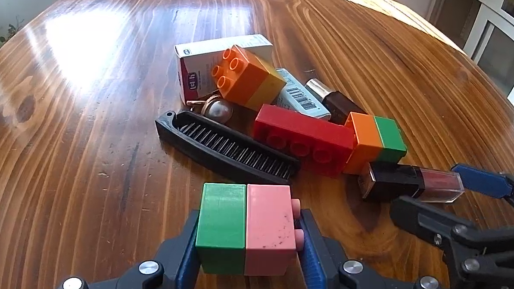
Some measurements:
- With only the camera's flash as light, would the black comb receive less flash light than the green-and-pink plastic toy brick at x=246, y=228?
- Yes.
- When painting this scene from back to front, would the black comb be painted after the green-and-pink plastic toy brick at x=246, y=228?
- No.
